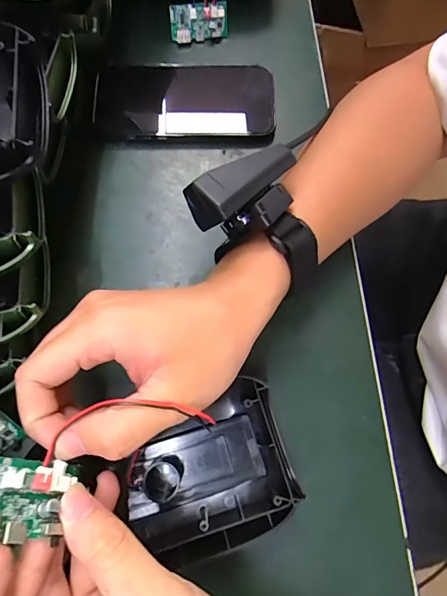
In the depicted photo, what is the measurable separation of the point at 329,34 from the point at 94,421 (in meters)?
0.693

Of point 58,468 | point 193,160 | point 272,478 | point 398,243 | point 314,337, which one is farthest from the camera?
point 398,243

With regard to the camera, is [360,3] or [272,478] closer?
[272,478]

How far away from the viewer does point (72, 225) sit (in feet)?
1.024

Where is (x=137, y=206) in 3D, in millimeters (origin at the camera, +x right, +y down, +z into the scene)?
(-73, -79, 326)

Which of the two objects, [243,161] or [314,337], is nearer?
[243,161]

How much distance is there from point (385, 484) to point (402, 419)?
16.7 cm

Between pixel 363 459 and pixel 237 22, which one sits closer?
pixel 363 459

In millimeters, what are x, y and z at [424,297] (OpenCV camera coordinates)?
(251, -3, 509)

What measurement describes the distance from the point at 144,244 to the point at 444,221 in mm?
354

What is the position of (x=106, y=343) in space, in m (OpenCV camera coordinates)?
(-0.055, 0.021, 0.184)

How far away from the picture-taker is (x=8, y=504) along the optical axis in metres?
0.163

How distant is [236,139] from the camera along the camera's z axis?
0.341 m

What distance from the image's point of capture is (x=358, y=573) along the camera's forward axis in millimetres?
265

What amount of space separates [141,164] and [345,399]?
25.3 centimetres

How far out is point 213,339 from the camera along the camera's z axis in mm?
207

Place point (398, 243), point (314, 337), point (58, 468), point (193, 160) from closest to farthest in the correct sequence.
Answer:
point (58, 468) < point (314, 337) < point (193, 160) < point (398, 243)

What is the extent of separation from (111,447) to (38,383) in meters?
0.047

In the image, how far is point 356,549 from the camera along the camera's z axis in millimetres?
270

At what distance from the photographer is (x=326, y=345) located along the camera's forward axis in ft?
0.992

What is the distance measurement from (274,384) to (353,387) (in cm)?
5.8

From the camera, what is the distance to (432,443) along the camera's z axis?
0.389 meters

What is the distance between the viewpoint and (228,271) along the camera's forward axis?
0.240 meters
